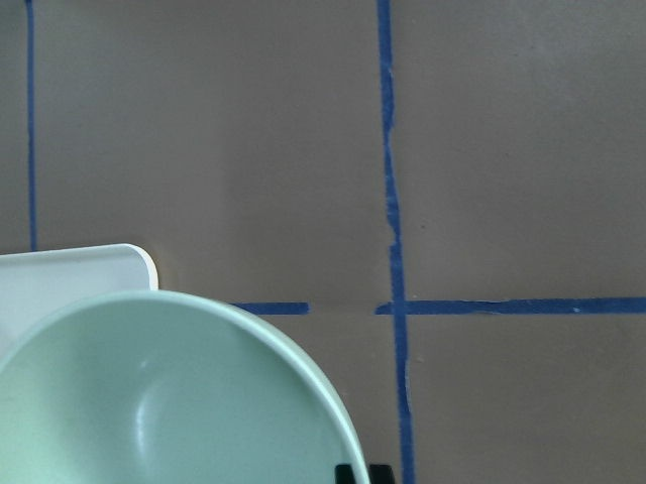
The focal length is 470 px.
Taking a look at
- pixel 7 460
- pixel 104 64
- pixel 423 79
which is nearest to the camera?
pixel 7 460

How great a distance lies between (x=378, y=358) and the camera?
1.138 feet

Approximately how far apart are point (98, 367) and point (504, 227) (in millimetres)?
255

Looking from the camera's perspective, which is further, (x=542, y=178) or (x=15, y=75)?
(x=15, y=75)

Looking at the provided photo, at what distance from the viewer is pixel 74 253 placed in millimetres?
473

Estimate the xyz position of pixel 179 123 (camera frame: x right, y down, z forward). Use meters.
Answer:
(-0.134, -0.108, 0.430)

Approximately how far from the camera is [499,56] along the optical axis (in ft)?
1.051

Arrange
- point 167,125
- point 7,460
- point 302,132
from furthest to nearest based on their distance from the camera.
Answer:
point 167,125 → point 302,132 → point 7,460

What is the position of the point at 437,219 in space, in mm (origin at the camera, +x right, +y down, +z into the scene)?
(81, -15, 333)

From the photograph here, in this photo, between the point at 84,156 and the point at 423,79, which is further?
the point at 84,156

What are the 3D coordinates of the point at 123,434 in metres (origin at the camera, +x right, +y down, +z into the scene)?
(-0.080, 0.077, 0.185)

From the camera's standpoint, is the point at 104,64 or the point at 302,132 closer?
the point at 302,132

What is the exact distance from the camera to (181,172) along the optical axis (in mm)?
427

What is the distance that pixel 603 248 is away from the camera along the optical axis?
0.958 feet

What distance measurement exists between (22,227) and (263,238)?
1.007ft

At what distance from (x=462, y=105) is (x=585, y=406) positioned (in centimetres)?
21.4

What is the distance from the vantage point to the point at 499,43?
1.052 feet

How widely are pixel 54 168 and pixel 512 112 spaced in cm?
45.2

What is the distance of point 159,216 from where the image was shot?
0.435m

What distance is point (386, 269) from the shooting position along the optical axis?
34.7cm

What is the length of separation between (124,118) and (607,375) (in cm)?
45.6

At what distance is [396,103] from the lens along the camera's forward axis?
34.8cm

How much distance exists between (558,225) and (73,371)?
0.932 ft
